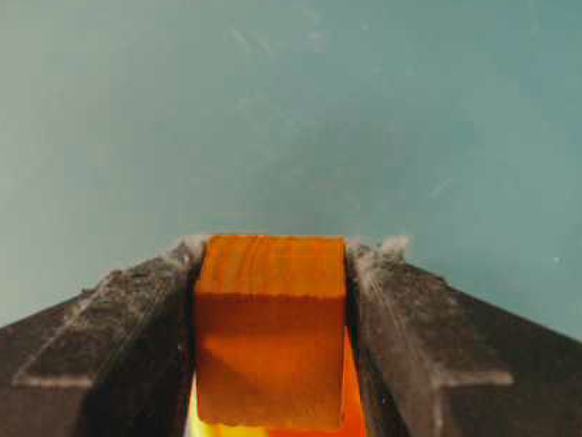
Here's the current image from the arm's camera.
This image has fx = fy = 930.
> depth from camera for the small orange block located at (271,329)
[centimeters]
~13.2 centimeters
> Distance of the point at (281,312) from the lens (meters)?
~0.131 meters
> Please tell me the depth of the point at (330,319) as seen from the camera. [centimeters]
~13.2 centimeters
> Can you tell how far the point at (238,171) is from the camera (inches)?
~11.6 inches
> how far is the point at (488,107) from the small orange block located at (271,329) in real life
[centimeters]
~17.5 centimeters
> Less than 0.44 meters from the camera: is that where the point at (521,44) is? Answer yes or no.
yes
